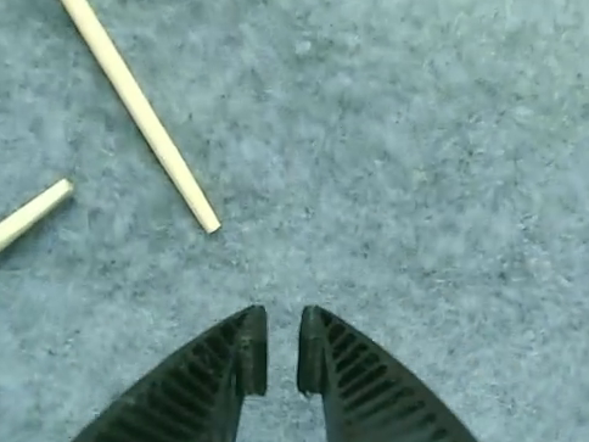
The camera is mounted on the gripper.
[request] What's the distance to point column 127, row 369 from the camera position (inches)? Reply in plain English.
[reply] Point column 127, row 369 appears at a camera distance of 6.2 inches.
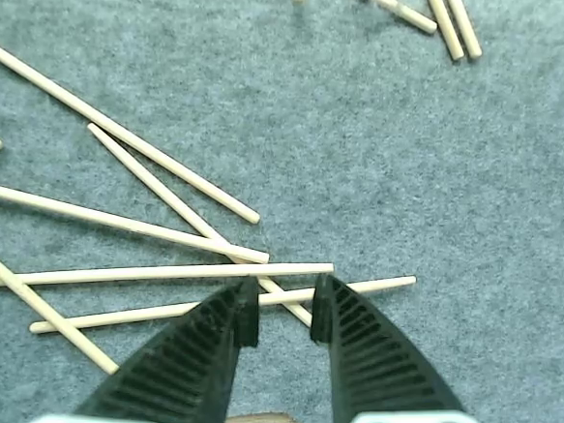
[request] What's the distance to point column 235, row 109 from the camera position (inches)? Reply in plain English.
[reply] Point column 235, row 109 appears at a camera distance of 8.8 inches.
